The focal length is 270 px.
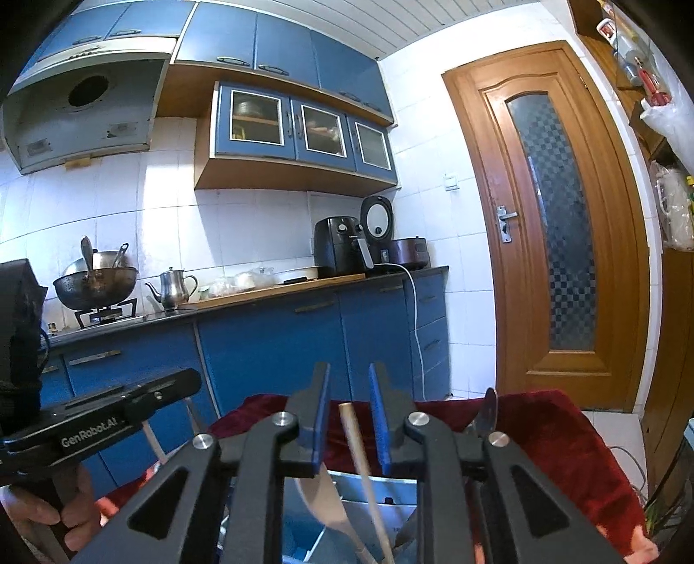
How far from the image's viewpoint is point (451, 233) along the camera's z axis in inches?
52.44

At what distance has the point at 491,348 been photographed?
1266 mm

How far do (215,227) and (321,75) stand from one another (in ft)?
3.106

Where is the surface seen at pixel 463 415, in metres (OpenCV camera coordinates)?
(0.166, 0.164, 0.332)

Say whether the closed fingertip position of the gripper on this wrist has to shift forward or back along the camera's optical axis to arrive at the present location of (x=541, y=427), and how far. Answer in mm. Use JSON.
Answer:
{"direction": "forward", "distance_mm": 115}

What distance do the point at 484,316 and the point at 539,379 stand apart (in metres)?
0.460

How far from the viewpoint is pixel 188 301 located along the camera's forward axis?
3.045ft

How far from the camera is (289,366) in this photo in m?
0.759

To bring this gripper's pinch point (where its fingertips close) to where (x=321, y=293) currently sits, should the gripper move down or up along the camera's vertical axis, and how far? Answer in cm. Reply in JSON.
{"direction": "up", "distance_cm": 6.3}

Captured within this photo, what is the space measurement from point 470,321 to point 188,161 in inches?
65.14

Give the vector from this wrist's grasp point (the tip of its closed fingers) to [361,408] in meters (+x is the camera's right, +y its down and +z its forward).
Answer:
(0.023, 0.141, 0.286)

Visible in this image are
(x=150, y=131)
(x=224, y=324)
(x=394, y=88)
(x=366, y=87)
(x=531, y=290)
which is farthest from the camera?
(x=394, y=88)

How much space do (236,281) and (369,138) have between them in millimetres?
1096

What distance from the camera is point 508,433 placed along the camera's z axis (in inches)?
10.22

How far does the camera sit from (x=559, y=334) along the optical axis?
97.2cm

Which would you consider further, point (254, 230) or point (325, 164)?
point (254, 230)

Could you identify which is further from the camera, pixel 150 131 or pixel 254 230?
pixel 254 230

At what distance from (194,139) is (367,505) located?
4.747 feet

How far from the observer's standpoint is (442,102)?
3.763 feet

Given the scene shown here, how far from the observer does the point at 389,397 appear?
0.305 ft

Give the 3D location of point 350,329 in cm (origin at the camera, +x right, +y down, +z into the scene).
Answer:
(0.9, 9.9, 92.9)

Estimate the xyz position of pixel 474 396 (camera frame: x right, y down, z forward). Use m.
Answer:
(0.747, 0.559, 1.370)

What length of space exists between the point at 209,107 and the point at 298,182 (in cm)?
59.8

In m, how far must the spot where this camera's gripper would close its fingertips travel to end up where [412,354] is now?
1.119

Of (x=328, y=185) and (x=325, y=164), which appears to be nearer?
(x=325, y=164)

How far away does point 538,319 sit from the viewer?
1.041 metres

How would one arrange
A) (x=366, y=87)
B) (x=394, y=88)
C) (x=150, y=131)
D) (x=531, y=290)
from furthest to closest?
(x=394, y=88), (x=366, y=87), (x=531, y=290), (x=150, y=131)
